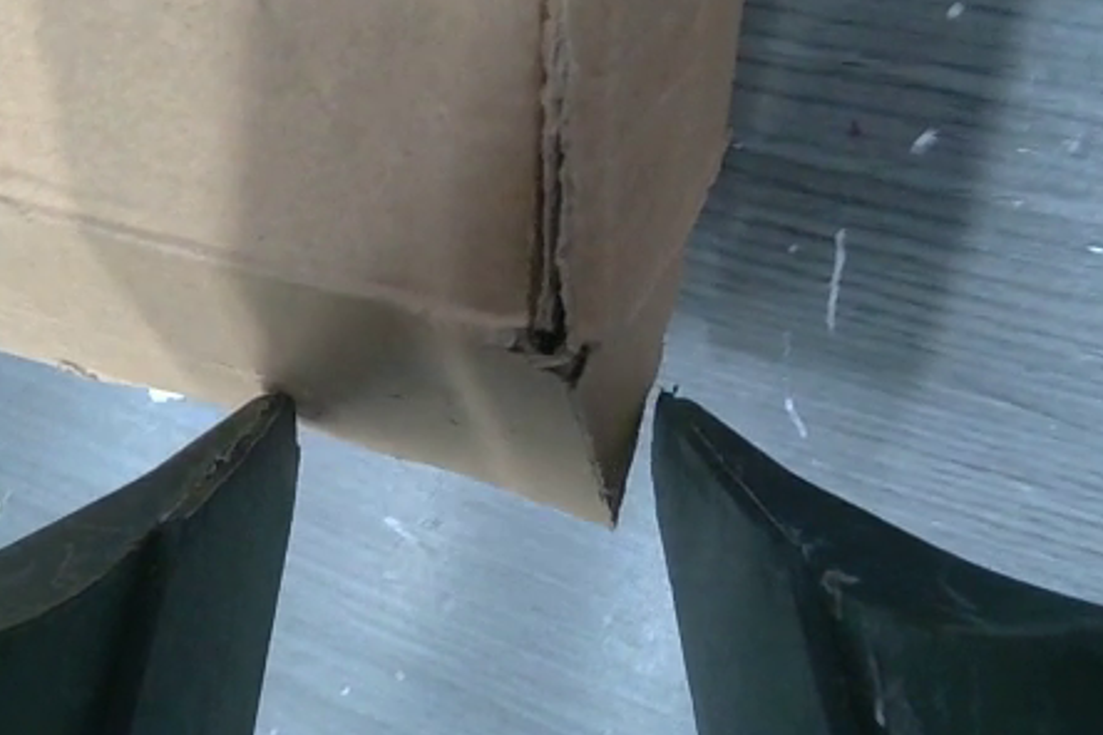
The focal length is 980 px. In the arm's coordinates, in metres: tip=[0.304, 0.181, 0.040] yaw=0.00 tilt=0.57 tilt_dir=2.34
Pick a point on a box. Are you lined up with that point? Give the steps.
Box: at (222, 45)
Spot straight below the gripper: (466, 411)
Error right in the picture ~ -0.008 m
Error up in the picture ~ 0.063 m
Picture right, in the arm's axes = (cos(yaw), sin(yaw)) = (cos(0.00), sin(0.00)) = (1.000, 0.000)
Picture up, in the arm's axes = (-sin(yaw), cos(yaw)) = (0.000, 1.000)
Move = error right * picture right + error up * picture up = -0.008 * (1.000, 0.000) + 0.063 * (0.000, 1.000) = (-0.008, 0.063) m
New position = tip + move = (0.304, 0.181) + (-0.008, 0.063) = (0.296, 0.244) m
Length of the move = sqrt((-0.008)**2 + 0.063**2) = 0.064 m
Lined up (within 0.02 m)? 0.064 >= 0.02, so no
